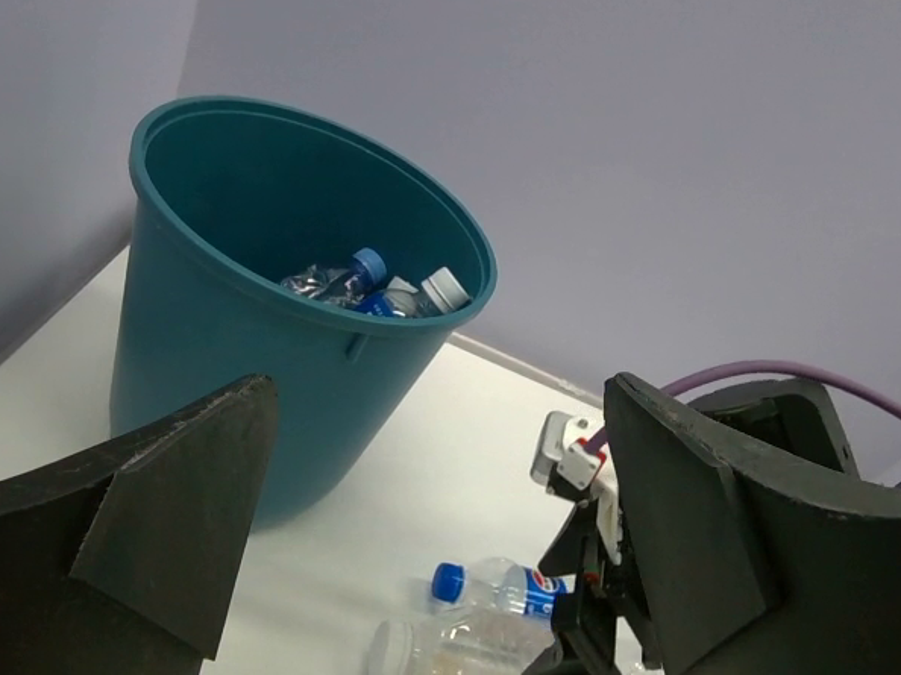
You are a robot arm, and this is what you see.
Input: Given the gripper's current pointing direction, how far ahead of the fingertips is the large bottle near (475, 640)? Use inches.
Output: 0.9 inches
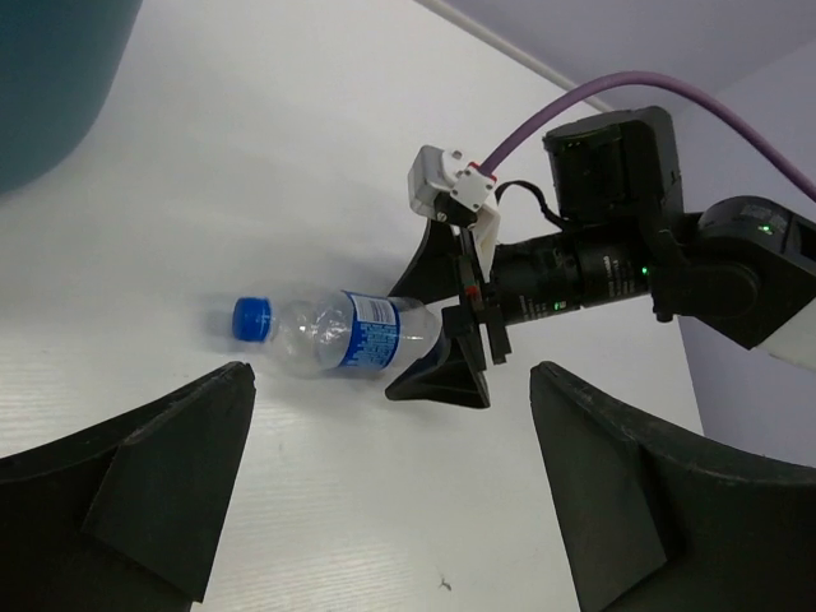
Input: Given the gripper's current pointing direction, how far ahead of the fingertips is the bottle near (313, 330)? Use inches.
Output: 5.2 inches
